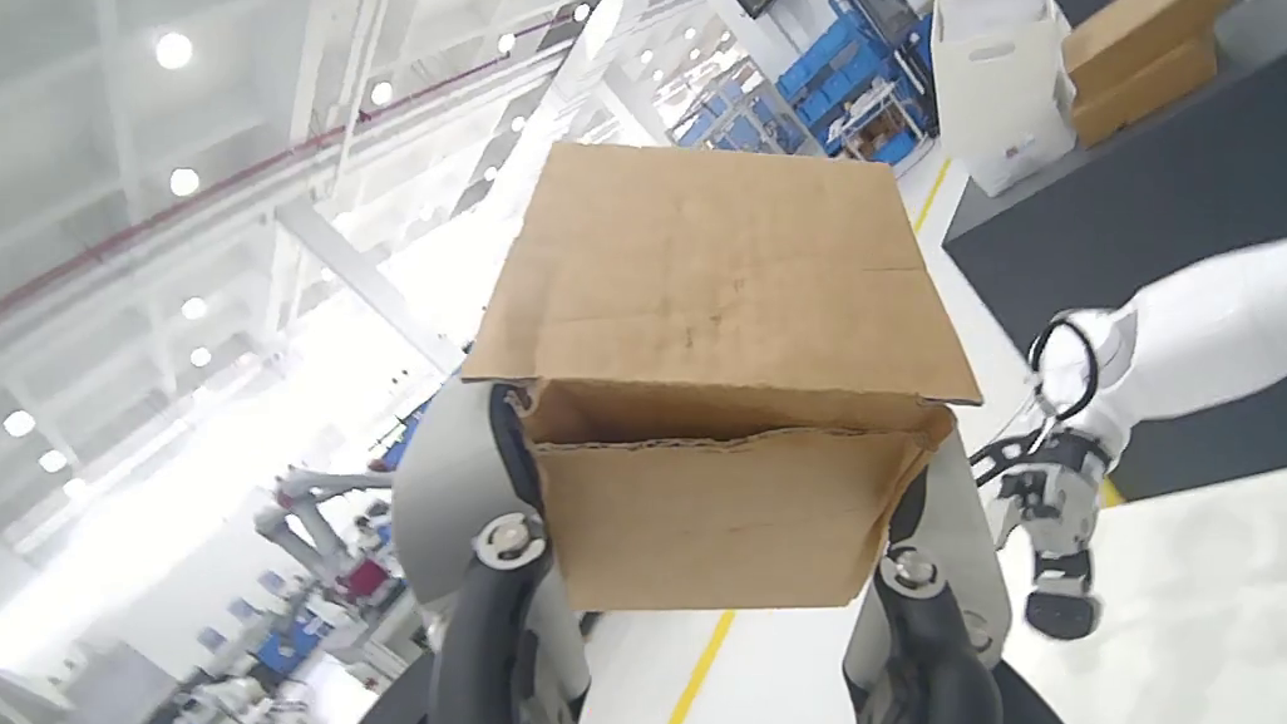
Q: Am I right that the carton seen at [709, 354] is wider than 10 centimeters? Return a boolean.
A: False
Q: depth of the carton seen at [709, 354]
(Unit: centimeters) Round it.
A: Around 9 centimeters.
